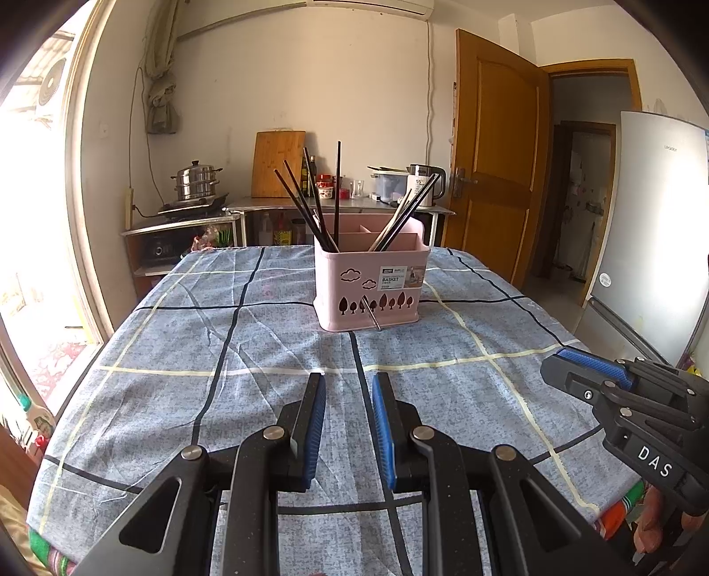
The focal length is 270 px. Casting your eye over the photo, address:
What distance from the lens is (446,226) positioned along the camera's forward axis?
1.49 m

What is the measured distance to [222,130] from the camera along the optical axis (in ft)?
4.31

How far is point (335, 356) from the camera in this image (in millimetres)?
316

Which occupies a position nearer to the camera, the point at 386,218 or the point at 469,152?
the point at 386,218

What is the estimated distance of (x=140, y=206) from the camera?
117.5 centimetres

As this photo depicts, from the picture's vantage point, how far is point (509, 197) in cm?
143.3

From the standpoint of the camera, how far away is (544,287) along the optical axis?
246.3 cm

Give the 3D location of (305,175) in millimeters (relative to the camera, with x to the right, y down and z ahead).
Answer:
(-280, -820, 1504)

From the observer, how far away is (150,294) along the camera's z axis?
16.61 inches

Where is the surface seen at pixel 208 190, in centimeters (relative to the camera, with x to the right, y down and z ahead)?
(-78.8, -65.9, 124.6)

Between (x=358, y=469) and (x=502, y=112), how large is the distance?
6.121 feet

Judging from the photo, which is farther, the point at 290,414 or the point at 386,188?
the point at 386,188

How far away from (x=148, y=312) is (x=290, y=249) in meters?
0.37

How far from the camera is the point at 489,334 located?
0.36m

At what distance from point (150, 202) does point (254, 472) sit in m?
1.88

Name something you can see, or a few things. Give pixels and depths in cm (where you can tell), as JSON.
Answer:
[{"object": "blue checked cloth", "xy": [221, 354], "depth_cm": 30.1}, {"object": "pink utensil basket", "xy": [370, 283], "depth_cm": 35.0}, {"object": "thin metal utensil", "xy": [372, 315], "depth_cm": 36.5}, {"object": "fridge", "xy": [655, 231]}, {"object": "steel pot", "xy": [194, 181], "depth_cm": 117.3}, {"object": "wooden door", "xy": [496, 155], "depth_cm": 128.2}]

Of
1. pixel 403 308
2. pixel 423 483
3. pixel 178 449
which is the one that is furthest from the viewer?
pixel 403 308

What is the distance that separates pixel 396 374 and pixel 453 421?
85 millimetres
